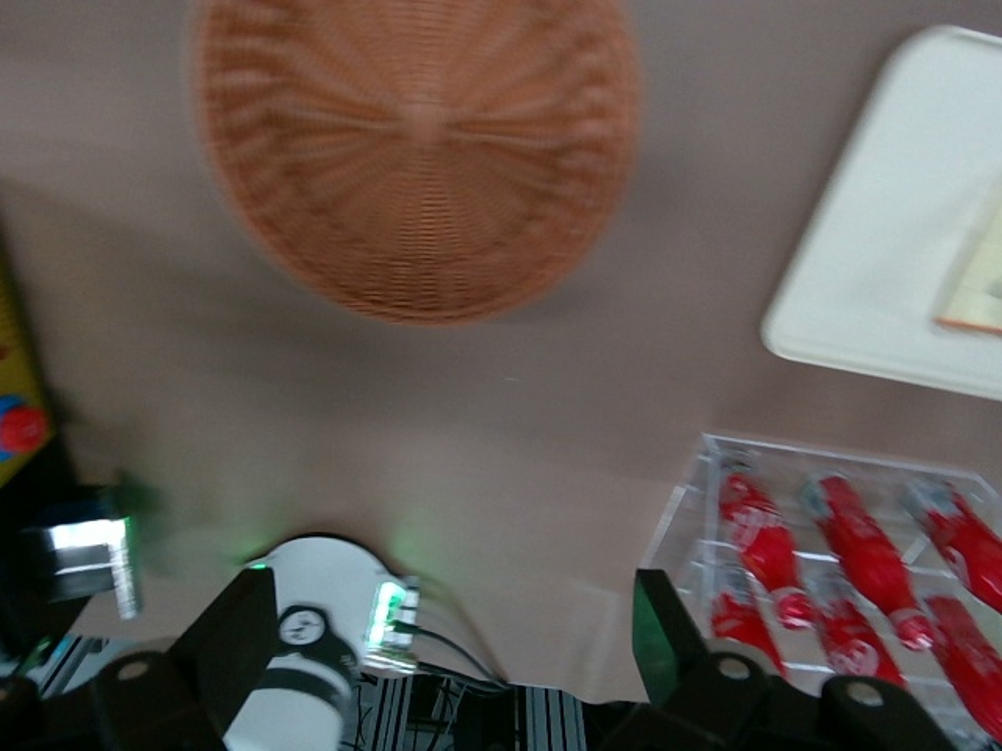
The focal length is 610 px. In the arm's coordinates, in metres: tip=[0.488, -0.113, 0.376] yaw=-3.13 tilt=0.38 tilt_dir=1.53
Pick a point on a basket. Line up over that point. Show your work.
Basket: at (415, 149)
Going straight down, the gripper lands at: (494, 208)
Offset right in the picture ≈ -0.058 m
Offset up in the picture ≈ 0.044 m
Picture right, in the arm's axes = (cos(yaw), sin(yaw)) = (cos(-3.13), sin(-3.13)) = (-1.000, -0.012)
Picture up, in the arm's axes = (-sin(yaw), cos(yaw)) = (0.012, -1.000)
Move = offset right * picture right + offset up * picture up = -0.058 * (-1.000, -0.012) + 0.044 * (0.012, -1.000) = (0.059, -0.043) m
New position = tip + move = (0.488, -0.113) + (0.059, -0.043) = (0.547, -0.156) m
Length of the move = sqrt(0.059^2 + (-0.043)^2) = 0.073 m
Already lined up (within 0.02 m)? 0.073 >= 0.02, so no
